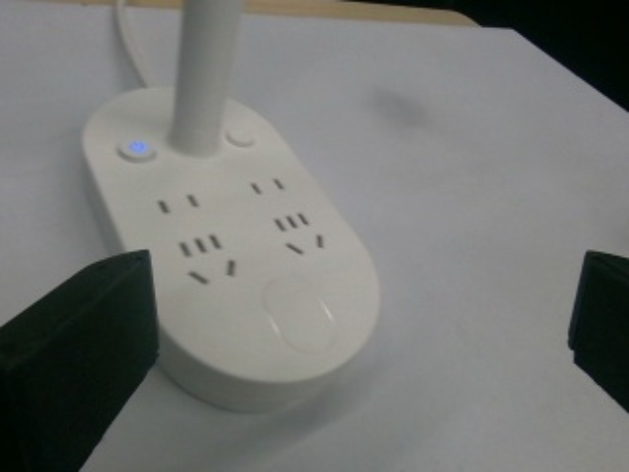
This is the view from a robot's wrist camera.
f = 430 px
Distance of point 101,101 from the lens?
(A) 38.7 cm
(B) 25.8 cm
B

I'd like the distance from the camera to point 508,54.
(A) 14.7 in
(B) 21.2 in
B

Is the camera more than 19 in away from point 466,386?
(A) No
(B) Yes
A

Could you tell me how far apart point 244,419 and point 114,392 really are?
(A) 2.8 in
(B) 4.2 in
B

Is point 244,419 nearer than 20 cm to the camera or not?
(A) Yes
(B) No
A

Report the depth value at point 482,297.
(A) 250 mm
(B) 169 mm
A

